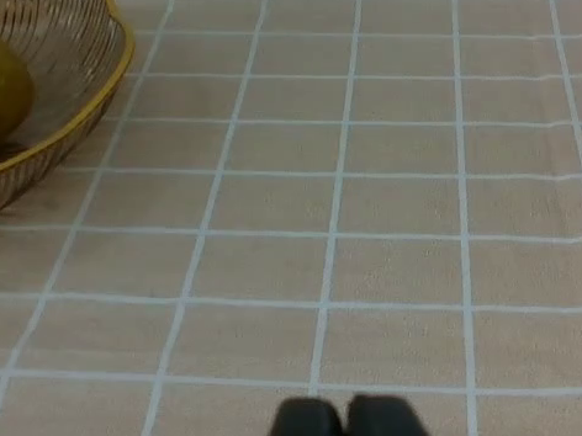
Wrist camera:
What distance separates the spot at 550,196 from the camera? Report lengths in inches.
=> Around 17 in.
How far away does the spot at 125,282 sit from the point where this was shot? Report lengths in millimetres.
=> About 391 mm from the camera.
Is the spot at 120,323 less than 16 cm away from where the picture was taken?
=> No.
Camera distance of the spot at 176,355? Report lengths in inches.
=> About 14 in from the camera.
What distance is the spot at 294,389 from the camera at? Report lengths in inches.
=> Close to 14 in.
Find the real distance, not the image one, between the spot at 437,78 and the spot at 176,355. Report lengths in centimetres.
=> Somewhere around 20 cm.
